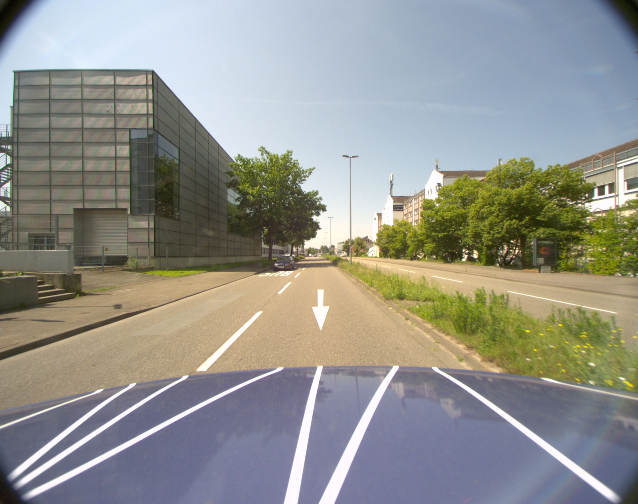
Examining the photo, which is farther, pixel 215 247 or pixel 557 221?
pixel 215 247

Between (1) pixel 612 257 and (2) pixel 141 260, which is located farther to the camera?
(2) pixel 141 260

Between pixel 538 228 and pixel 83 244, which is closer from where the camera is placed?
pixel 538 228

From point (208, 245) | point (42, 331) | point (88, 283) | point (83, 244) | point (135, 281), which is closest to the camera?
point (42, 331)

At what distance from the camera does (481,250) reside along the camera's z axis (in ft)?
74.0

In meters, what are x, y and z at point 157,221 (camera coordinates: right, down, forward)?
(-12.81, -2.56, 17.60)

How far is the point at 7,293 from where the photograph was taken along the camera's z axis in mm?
6016

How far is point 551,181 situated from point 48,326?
28873mm

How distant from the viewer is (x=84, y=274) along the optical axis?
1262 centimetres

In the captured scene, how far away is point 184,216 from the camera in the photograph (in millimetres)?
21182

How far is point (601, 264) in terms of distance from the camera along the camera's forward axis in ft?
42.6

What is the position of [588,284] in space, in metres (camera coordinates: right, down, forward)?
(12.97, 1.46, 10.82)

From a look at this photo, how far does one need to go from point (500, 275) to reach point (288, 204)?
24.1m

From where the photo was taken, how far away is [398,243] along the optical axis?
146 feet

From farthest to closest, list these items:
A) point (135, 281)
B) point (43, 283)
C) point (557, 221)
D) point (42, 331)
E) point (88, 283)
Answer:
point (557, 221)
point (135, 281)
point (88, 283)
point (43, 283)
point (42, 331)

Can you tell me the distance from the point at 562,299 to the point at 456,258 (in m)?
24.6

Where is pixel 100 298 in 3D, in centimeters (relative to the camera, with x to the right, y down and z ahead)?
(-800, 161, 817)

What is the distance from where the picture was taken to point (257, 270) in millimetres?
20349

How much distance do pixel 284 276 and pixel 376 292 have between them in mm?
9954

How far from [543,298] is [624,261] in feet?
29.6

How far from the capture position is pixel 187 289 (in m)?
10.7

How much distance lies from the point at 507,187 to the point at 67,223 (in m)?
35.9

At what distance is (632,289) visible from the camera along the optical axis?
30.8 feet
